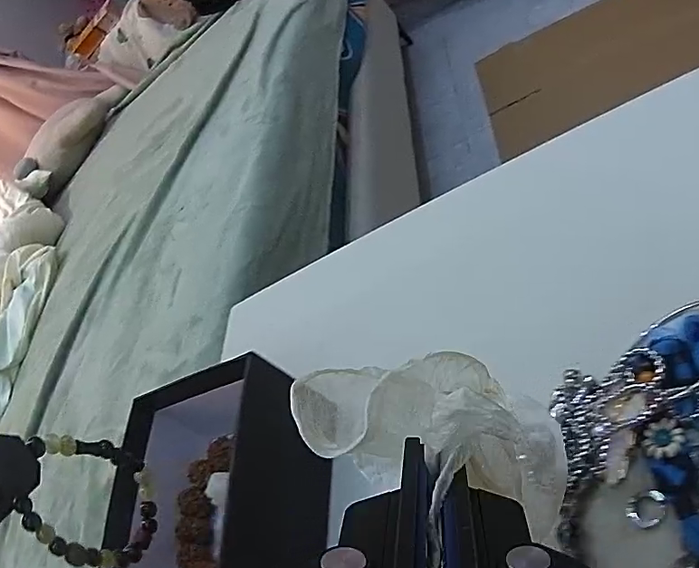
I'd like to know which is nearer the camera: the spot at (474, 108) or the sheer pouch at (426, 408). Tell me briefly.
Answer:
the sheer pouch at (426, 408)
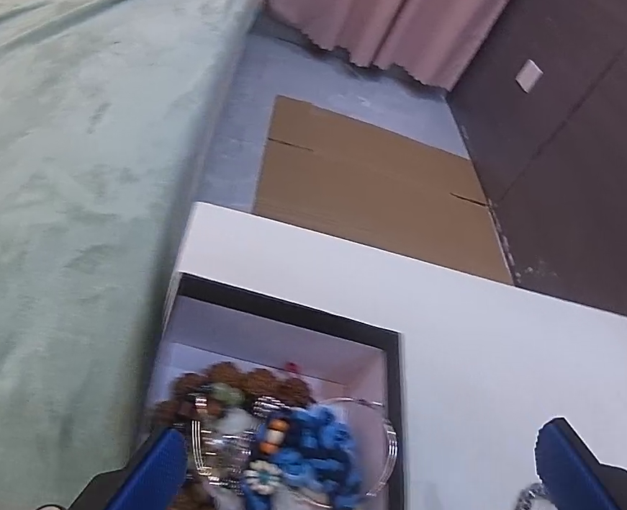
I'd like to know which is nearer the camera: the white table at (492, 351) or the black box at (397, 452). Tell me briefly.
Answer:
the black box
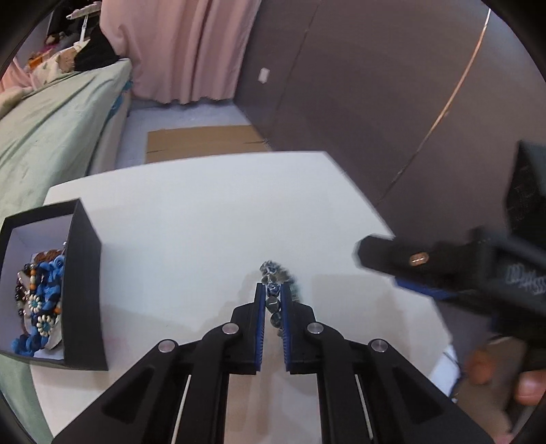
I'd like to know which is nearer the camera: the dark wall at (375, 85) or the spot at (190, 102). Tell me briefly.
Answer:
the dark wall at (375, 85)
